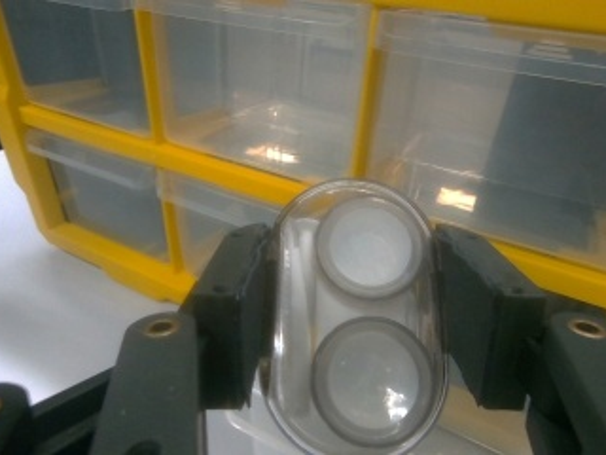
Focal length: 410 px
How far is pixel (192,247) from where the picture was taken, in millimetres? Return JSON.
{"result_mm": 273}
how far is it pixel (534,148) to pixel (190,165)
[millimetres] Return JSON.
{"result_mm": 169}
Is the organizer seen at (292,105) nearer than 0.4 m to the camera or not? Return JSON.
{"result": true}
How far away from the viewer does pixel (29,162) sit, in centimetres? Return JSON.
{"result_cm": 29.5}
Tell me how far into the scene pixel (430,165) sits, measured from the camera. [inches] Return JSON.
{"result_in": 6.8}
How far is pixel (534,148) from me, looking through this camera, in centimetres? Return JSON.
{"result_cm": 15.0}
